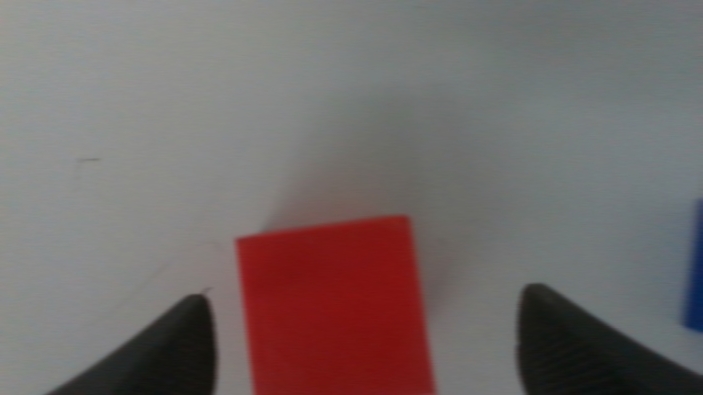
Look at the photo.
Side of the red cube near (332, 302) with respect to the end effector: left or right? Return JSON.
{"estimate": "left"}
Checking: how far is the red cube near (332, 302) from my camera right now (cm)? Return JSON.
{"estimate_cm": 14.7}
